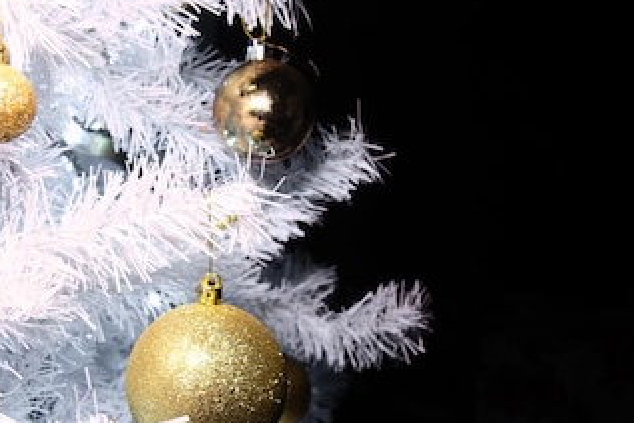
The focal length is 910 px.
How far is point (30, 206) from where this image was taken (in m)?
0.52

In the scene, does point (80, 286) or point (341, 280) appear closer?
point (80, 286)

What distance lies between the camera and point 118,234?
512 mm

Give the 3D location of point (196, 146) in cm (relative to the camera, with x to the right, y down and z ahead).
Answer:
(-10, -5, 72)

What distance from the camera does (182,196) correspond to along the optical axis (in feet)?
1.76

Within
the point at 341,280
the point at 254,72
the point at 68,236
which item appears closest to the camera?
the point at 68,236

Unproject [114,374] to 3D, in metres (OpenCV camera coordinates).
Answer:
(-0.17, 0.14, 0.75)

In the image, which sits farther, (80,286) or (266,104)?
(266,104)

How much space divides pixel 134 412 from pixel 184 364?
5cm

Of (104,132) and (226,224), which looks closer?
(226,224)

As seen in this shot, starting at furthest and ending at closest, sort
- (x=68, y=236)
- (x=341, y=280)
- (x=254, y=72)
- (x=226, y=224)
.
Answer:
(x=341, y=280)
(x=254, y=72)
(x=226, y=224)
(x=68, y=236)

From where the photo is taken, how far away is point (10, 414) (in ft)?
1.95

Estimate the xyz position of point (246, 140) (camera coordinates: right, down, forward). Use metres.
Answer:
(-0.05, -0.05, 0.70)

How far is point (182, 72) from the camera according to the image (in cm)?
81

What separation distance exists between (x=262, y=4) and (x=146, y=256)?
0.22 m

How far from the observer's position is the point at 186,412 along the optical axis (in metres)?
0.54

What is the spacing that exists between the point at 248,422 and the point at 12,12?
0.28 metres

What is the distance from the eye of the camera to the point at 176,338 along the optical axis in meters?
0.56

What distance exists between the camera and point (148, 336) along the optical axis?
0.57 m

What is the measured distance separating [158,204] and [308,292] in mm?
368

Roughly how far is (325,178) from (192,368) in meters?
0.30

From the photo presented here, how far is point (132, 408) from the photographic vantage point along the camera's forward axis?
57 cm

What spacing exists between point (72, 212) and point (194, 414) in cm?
14
